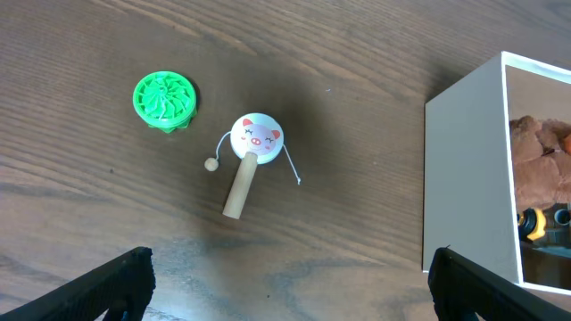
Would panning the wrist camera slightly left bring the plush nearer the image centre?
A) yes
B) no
B
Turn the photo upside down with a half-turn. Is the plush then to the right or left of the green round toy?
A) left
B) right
A
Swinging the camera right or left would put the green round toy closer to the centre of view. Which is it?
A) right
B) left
B
